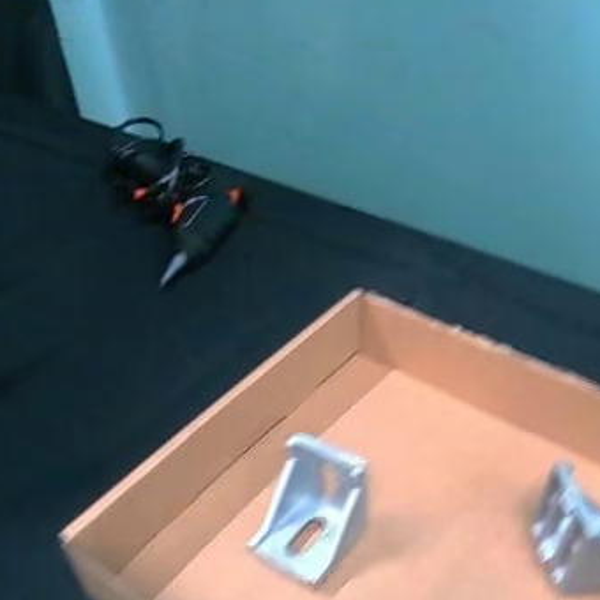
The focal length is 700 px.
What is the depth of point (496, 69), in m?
0.643
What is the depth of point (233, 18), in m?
0.820
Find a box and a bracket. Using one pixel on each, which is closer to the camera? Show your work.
Box: at (459, 422), depth: about 34.5 cm
Bracket: at (315, 523), depth: about 30.5 cm
Comparison: 30.5 < 34.5
Answer: bracket
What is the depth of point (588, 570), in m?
0.264
